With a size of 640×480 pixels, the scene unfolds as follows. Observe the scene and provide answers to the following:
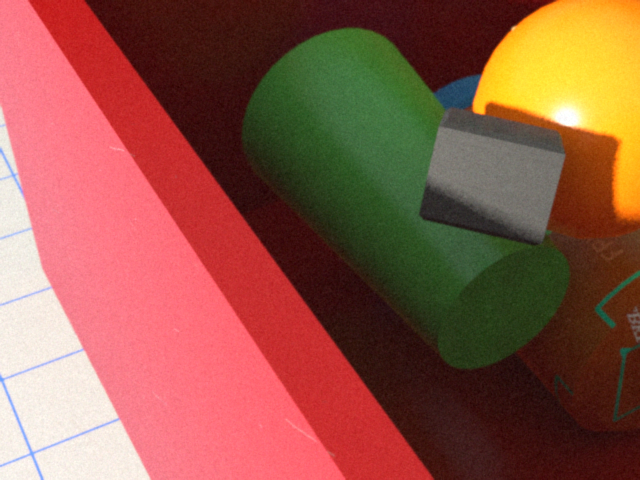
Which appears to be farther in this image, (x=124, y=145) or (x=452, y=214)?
(x=452, y=214)

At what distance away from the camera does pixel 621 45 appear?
0.299 meters

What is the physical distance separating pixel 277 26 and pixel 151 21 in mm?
52

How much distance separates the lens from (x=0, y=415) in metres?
0.409

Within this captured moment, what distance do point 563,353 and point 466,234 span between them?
61 millimetres

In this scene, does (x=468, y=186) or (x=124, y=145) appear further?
(x=468, y=186)

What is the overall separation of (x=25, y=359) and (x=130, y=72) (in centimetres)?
19.2

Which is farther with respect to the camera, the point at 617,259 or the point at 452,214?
the point at 617,259

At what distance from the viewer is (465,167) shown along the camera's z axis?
0.914 feet

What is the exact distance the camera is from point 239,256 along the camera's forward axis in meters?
0.223

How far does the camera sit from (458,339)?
0.338 meters

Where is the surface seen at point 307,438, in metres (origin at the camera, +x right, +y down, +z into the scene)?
(-0.002, 0.034, 0.197)

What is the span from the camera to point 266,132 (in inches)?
15.15

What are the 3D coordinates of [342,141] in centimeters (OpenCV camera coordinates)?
(0.7, -3.1, 36.1)

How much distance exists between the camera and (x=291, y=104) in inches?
14.85

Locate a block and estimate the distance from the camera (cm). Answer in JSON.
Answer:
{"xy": [493, 176], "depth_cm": 27.8}

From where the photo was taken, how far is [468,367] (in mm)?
350

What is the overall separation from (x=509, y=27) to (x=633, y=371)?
185 mm
